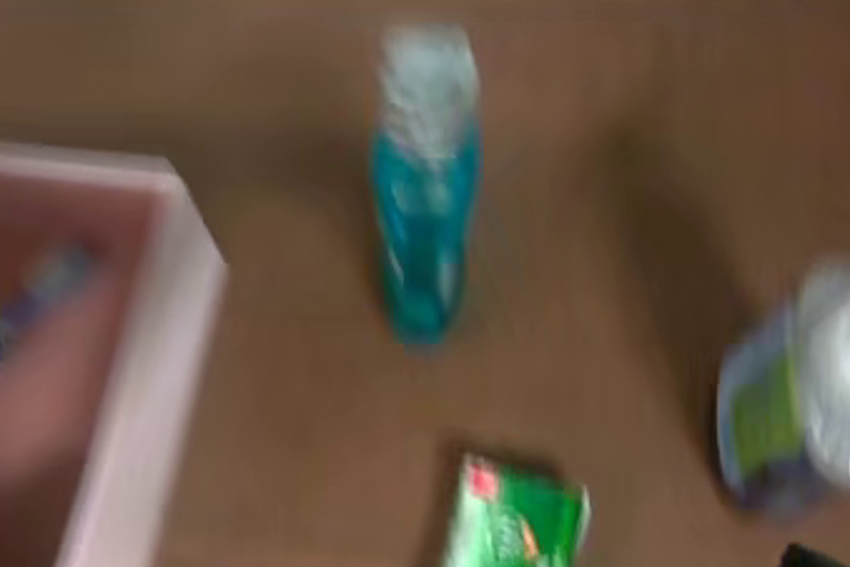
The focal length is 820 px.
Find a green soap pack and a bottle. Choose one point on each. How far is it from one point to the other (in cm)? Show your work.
Green soap pack: at (520, 523), depth: about 34.7 cm
Bottle: at (427, 141), depth: about 28.1 cm
Gap in the image plane: about 15.7 cm
Depth gap = 34.7 - 28.1 = 6.6 cm
Distance = sqrt(gap in the image plane^2 + depth gap^2) = sqrt(15.7^2 + 6.6^2) = 17.0 cm
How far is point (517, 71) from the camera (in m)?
0.47
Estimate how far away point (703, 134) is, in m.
0.45
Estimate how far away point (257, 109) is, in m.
0.49
